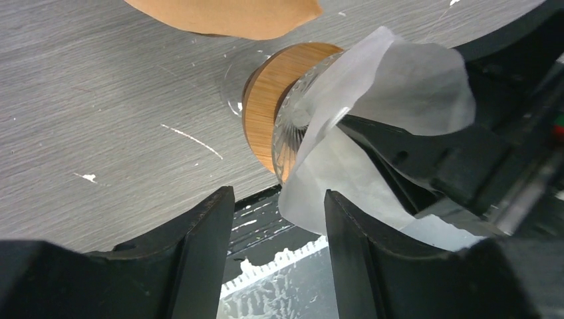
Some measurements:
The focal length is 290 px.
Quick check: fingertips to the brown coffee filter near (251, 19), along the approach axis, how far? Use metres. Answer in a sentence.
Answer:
Depth-wise, along the approach, the brown coffee filter near (251, 19) lies in front of the fingers by 0.03 m.
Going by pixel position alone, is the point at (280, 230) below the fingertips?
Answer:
Yes.
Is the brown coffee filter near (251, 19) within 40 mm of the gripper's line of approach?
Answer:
no
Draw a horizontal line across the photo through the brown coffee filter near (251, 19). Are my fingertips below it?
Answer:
Yes.
